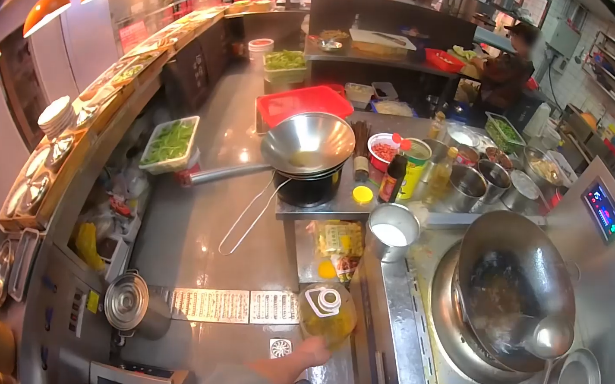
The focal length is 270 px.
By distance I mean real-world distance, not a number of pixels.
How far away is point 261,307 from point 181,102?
6.113ft

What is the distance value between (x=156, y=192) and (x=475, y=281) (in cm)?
241.2

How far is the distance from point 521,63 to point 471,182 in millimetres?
1358

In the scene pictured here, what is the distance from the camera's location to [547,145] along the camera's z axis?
2381mm

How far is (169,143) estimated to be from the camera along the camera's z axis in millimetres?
1886

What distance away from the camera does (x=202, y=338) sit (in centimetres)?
128.0

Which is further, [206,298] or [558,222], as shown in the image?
[206,298]

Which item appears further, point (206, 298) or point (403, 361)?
point (206, 298)

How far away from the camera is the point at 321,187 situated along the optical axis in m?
0.836

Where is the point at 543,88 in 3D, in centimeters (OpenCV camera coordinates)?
(320.5, -165.5, 245.7)

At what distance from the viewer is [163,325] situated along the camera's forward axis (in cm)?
132.9

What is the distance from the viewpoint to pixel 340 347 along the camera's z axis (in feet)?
3.978

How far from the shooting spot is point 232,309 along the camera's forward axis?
1.427 m

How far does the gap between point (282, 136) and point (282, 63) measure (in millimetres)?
1588

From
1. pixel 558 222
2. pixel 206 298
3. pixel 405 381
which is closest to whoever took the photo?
pixel 405 381

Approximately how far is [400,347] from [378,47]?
5.982 ft

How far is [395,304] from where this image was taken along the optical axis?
61.1 cm

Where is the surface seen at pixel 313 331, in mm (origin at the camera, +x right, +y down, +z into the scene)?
(14, 666, 1160)

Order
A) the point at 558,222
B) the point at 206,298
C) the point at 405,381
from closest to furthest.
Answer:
the point at 405,381, the point at 558,222, the point at 206,298

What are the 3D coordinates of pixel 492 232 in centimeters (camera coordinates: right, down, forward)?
(48.8, 9.5, 58.0)

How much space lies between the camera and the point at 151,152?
1819mm

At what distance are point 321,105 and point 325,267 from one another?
819mm
